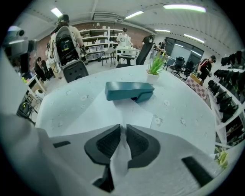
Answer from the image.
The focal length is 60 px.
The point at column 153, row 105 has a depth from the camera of 15.5 cm.
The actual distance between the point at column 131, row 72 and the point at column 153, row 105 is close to 20.8 cm.
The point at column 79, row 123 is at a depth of 10.8 cm.
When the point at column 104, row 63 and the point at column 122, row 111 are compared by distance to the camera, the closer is the point at column 122, row 111.
